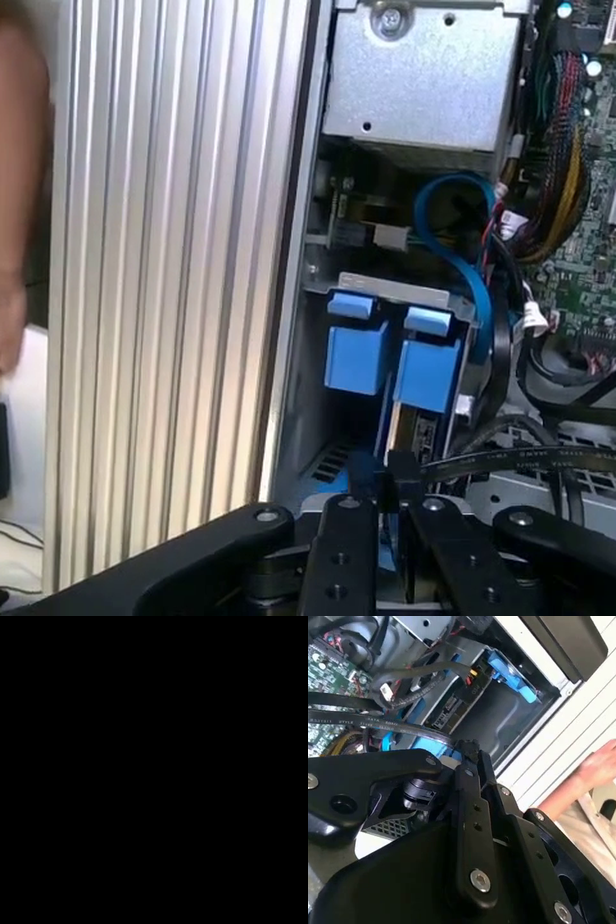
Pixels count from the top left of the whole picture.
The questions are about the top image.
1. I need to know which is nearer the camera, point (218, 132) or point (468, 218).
Point (468, 218) is nearer.
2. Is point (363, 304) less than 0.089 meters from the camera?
nope
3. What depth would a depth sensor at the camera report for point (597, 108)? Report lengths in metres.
0.274 meters.
